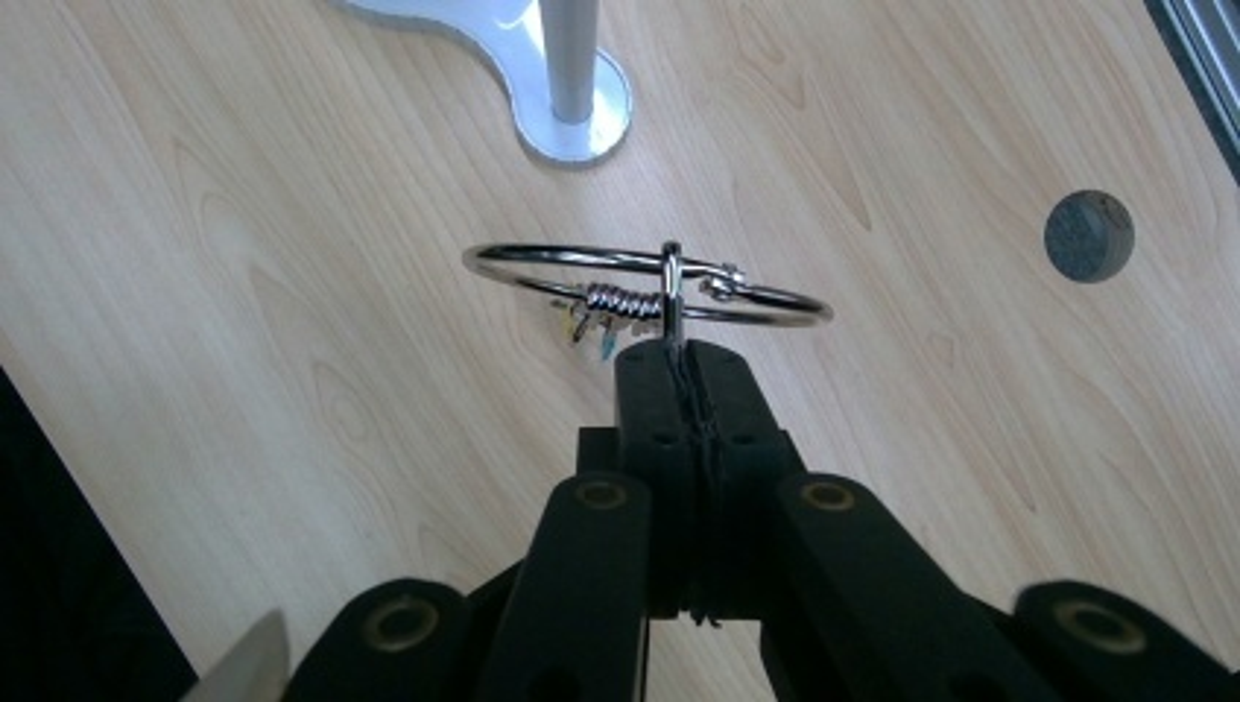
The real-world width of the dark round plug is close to five centimetres.
